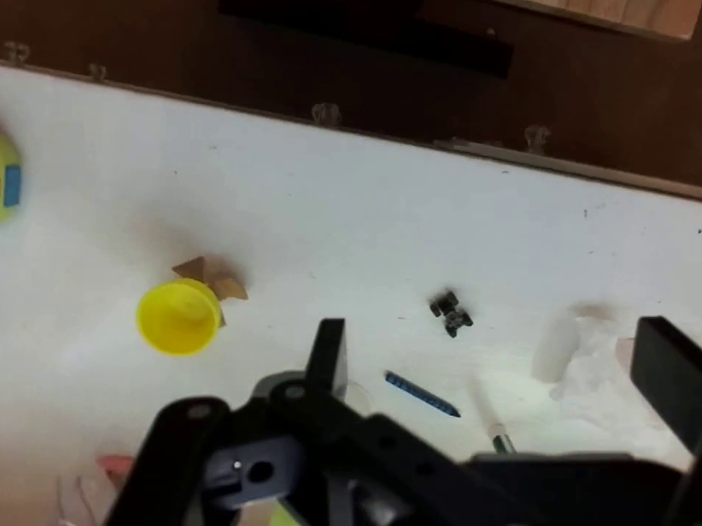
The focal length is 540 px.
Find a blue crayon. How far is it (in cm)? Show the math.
Position in the image: (422, 395)
Edges: (384, 374), (460, 415)
Apparent size = √((460 − 384)² + (415 − 374)²) = 86 px
Actual size ≈ 8.6 cm
Distance = focal length × actual size ÷ apparent size = 540 × 8.6 ÷ 86 = 54.0 cm
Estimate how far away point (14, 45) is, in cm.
114.2
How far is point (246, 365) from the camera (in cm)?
49.6
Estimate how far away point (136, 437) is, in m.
0.507
